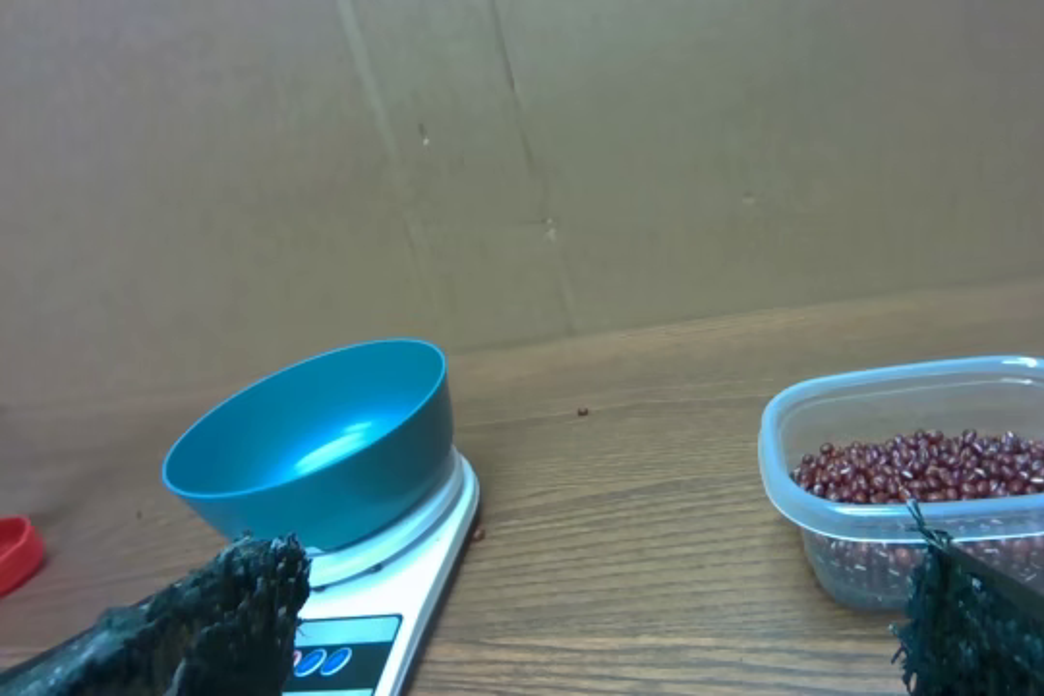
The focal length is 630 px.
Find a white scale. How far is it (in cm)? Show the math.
Pixel: (379, 579)
Opposite edges: (310, 549), (441, 600)
Size in pixels = √((441 - 310)² + (600 - 549)²) = 141 px
True size ≈ 7.7 cm
Depth = focal length · true size / size in pixels = 630 · 7.7 / 141 = 34.4 cm
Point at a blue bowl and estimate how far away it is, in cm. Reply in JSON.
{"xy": [333, 428], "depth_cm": 45.4}
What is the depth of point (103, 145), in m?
0.653
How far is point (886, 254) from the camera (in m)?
0.574
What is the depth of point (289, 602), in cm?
9.1
